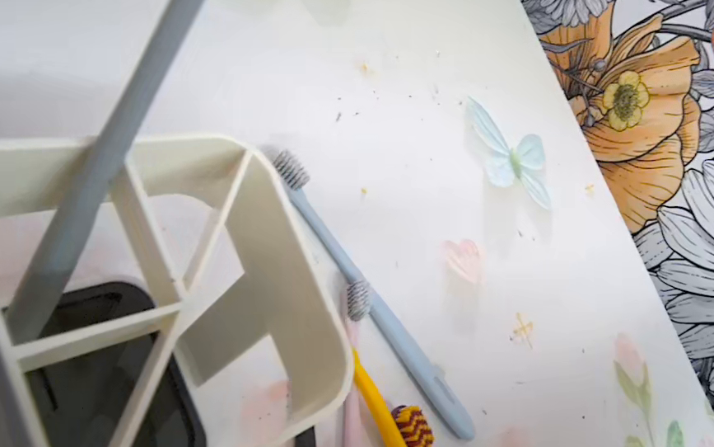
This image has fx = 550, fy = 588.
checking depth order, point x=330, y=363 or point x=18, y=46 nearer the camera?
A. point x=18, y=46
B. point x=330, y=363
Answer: B.
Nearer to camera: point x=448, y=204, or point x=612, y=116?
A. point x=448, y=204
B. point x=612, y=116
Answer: A.
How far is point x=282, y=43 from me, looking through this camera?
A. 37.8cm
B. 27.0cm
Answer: A.
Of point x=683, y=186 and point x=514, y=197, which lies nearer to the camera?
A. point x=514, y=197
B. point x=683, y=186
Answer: A.
